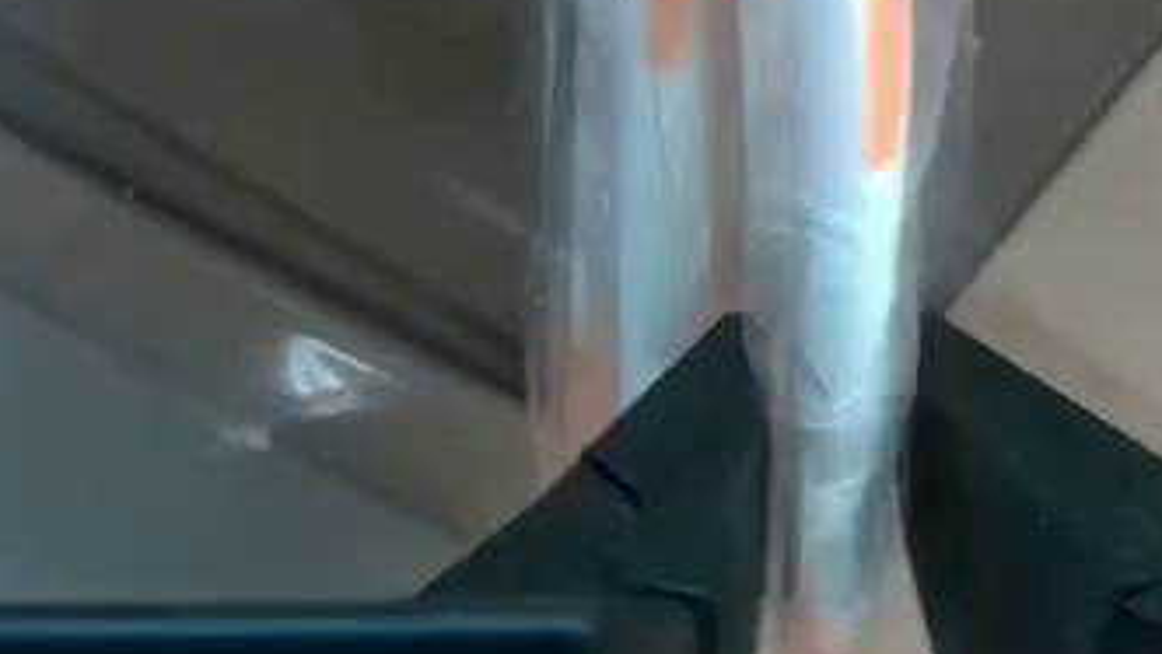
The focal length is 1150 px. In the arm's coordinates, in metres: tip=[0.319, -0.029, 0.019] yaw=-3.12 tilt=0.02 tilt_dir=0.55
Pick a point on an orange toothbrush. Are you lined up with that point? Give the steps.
Orange toothbrush: at (820, 222)
Going straight down, the gripper lands at: (853, 367)
Error right in the picture ≈ -0.005 m
Error up in the picture ≈ 0.021 m
Picture right, in the arm's axes = (cos(yaw), sin(yaw)) = (cos(-3.12), sin(-3.12)) = (-1.000, -0.022)
Picture up, in the arm's axes = (-sin(yaw), cos(yaw)) = (0.022, -1.000)
Move = error right · picture right + error up · picture up = -0.005 · (-1.000, -0.022) + 0.021 · (0.022, -1.000) = (0.005, -0.021) m
New position = tip + move = (0.319, -0.029) + (0.005, -0.021) = (0.324, -0.050) m
Length of the move = √(0.005² + (-0.021)²) = 0.022 m
Lined up (within 0.02 m)? 0.022 ≥ 0.02, so no
